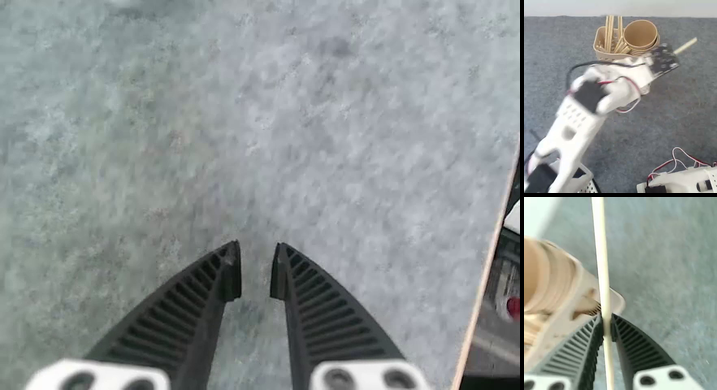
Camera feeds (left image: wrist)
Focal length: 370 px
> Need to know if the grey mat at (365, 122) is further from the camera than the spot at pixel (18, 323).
Yes.
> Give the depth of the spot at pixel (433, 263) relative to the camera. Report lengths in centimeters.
15.6 cm.
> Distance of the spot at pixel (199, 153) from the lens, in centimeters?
15.0 cm.
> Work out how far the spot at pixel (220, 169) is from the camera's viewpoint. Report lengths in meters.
0.150 m.
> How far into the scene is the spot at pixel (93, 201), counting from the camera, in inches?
5.4 in.
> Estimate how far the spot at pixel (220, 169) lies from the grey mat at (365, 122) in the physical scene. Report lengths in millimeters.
70 mm.
